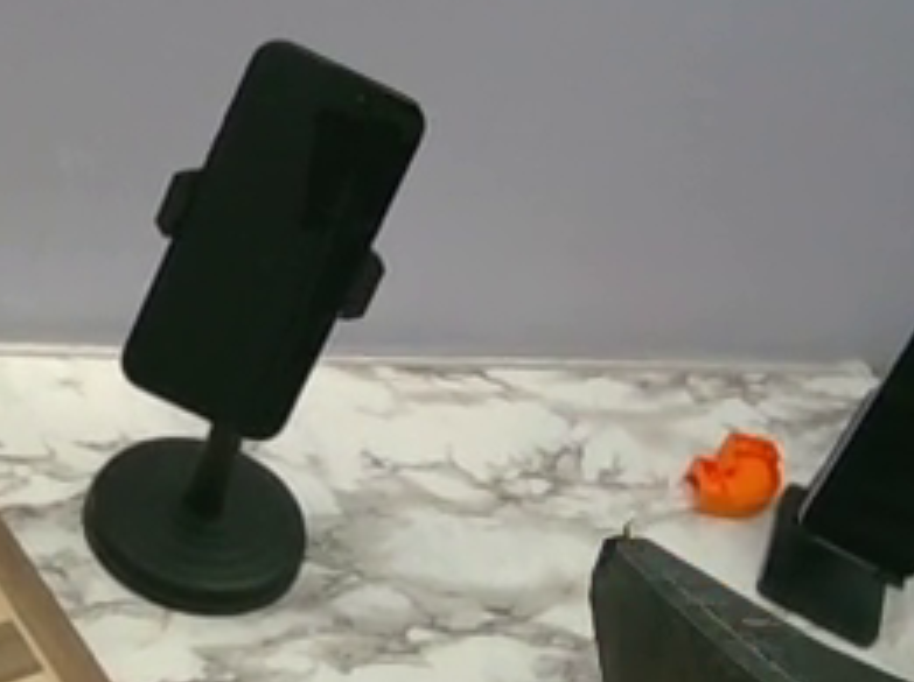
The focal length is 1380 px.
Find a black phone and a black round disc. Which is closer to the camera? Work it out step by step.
Black phone: at (271, 225), depth ≈ 52.1 cm
Black round disc: at (225, 561), depth ≈ 65.7 cm
Compare the depths: 52.1 < 65.7
Answer: black phone
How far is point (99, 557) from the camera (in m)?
0.658
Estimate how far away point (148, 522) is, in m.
0.664
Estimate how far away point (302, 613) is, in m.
0.669
